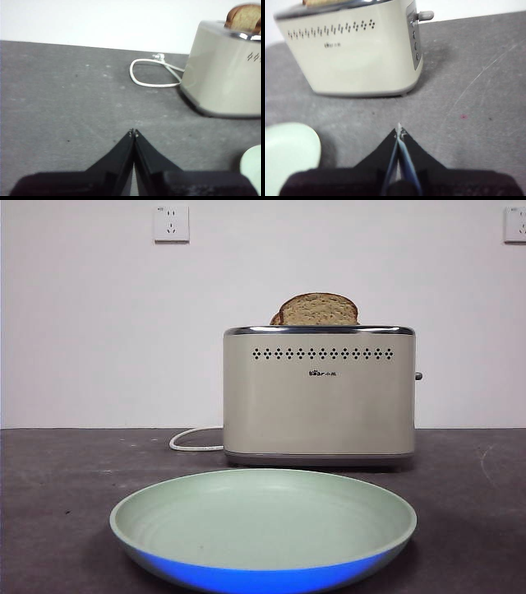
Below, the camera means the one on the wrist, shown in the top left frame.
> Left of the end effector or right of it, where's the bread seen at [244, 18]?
Right.
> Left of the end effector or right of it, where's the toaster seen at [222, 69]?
Right.
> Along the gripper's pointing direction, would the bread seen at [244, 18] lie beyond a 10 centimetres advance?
Yes.
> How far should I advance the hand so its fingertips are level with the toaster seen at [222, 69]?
23.4 centimetres.
